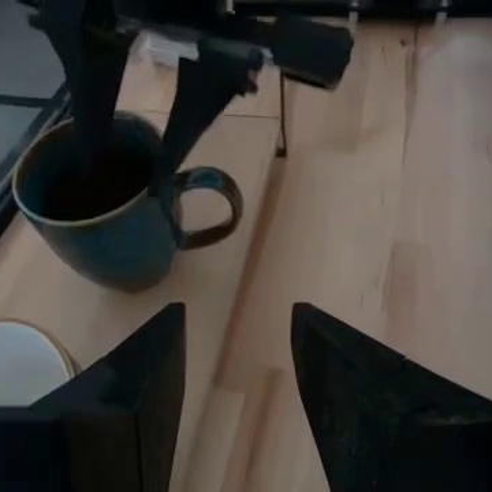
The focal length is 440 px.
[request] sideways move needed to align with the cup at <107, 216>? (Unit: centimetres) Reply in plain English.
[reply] From here, 6.6 cm to the left.
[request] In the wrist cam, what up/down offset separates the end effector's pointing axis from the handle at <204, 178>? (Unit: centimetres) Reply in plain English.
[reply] Looks like 0.5 cm up.
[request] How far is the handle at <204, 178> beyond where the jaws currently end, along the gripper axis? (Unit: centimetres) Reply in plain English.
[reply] Roughly 17.1 cm ahead of the tips.
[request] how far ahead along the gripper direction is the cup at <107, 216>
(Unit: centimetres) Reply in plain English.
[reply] The cup at <107, 216>: 14.5 cm.
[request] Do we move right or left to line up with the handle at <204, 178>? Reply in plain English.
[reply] Should be left.
